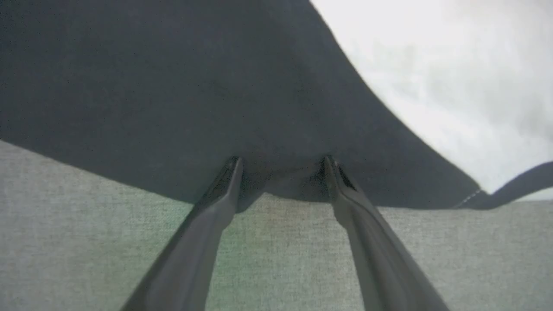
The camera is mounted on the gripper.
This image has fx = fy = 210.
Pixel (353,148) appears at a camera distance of 4.2 inches.
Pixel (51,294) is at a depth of 3.9 inches.
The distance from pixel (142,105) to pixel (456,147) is 6.1 inches.
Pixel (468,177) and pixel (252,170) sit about 4.4 inches from each other.
